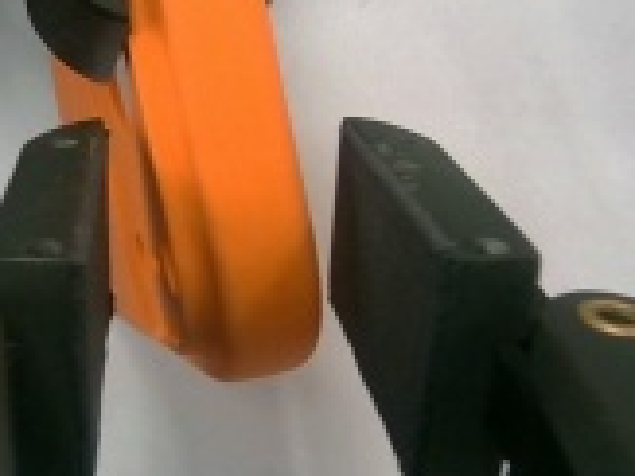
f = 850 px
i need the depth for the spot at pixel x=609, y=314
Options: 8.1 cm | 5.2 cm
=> 8.1 cm
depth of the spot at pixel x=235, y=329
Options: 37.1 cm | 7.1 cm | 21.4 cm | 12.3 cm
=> 12.3 cm
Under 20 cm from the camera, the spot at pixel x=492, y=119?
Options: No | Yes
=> No
